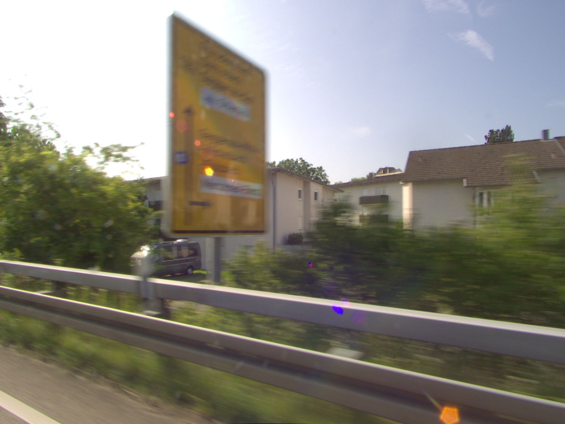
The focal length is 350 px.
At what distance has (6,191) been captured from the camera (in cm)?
748

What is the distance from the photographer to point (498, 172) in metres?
24.3

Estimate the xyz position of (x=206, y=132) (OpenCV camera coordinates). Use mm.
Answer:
(-1163, -1164, 5247)

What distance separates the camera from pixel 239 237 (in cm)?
581

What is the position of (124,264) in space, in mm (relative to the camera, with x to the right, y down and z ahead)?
(-3453, 1107, 7389)

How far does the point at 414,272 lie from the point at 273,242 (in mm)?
24943

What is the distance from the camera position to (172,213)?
15.2 feet

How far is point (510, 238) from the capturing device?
417cm

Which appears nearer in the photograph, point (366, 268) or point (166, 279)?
point (366, 268)

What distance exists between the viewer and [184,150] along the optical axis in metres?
4.85

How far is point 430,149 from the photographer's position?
30638 mm

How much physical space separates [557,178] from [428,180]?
302 inches

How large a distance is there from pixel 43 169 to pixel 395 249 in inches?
273

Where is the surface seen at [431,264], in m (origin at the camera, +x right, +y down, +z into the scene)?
(1.85, 0.63, 4.39)

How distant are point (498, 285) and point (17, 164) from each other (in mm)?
9082

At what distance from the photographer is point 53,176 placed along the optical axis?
674 cm

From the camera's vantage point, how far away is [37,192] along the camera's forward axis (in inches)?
295

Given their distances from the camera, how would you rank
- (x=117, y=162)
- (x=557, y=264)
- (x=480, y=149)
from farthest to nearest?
(x=480, y=149), (x=117, y=162), (x=557, y=264)

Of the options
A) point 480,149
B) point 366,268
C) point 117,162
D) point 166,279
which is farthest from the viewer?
point 480,149

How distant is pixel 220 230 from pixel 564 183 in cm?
2621

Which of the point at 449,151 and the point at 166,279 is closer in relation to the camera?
the point at 166,279

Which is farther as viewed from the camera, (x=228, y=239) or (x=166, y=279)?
(x=166, y=279)

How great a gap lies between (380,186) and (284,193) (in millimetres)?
26571
